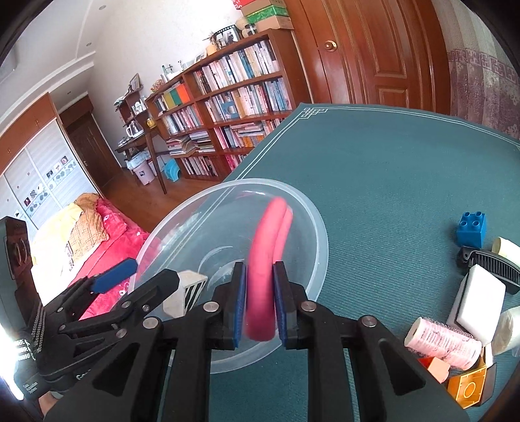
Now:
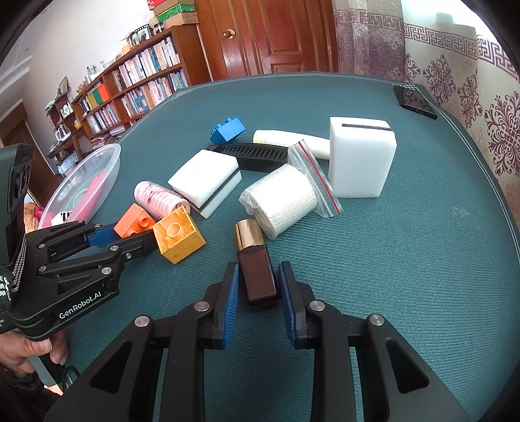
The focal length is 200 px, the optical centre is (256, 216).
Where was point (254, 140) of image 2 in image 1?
[498, 249]
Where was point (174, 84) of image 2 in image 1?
[269, 93]
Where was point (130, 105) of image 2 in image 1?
[215, 110]
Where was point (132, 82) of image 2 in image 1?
[219, 86]
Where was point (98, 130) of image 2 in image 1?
[175, 132]
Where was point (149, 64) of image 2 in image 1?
[240, 68]
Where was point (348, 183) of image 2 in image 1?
out of view
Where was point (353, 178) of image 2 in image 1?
out of view
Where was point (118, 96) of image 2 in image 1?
[201, 99]
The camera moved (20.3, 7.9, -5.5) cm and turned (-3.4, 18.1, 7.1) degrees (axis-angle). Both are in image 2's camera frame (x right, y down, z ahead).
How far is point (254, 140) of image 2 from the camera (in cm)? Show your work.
Same point in image 1: (498, 249)
Lens distortion: too large to triangulate
Depth by eye ≈ 19.6 cm
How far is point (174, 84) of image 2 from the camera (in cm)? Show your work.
Same point in image 1: (269, 93)
Lens distortion: too large to triangulate
Depth by eye ≈ 100.2 cm
